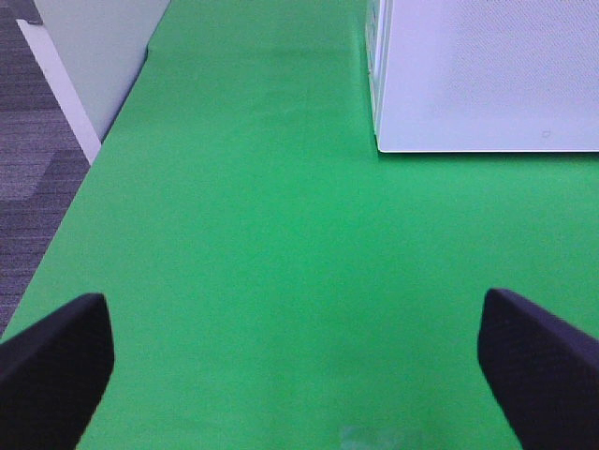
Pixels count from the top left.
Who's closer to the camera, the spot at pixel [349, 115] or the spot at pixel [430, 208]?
The spot at pixel [430, 208].
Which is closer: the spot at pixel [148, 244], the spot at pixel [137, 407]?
The spot at pixel [137, 407].
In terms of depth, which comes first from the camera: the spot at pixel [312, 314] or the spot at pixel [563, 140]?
The spot at pixel [312, 314].
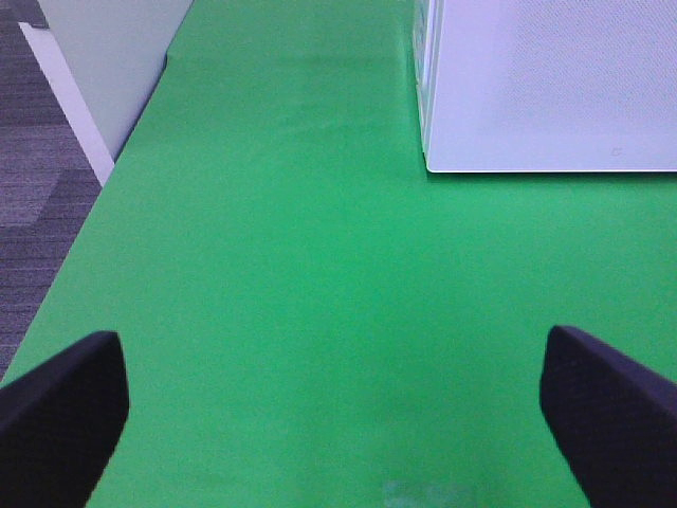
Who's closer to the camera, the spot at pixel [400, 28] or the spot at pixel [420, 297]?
The spot at pixel [420, 297].
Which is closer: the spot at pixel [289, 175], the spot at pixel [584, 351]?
The spot at pixel [584, 351].
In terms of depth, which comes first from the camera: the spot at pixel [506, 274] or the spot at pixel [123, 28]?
The spot at pixel [506, 274].
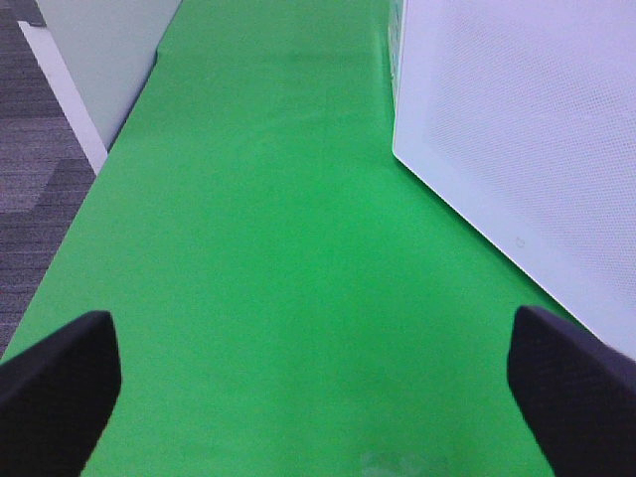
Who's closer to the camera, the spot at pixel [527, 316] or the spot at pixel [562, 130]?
The spot at pixel [527, 316].
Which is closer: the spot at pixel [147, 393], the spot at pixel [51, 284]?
The spot at pixel [147, 393].
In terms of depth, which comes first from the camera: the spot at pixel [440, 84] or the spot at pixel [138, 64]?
The spot at pixel [440, 84].
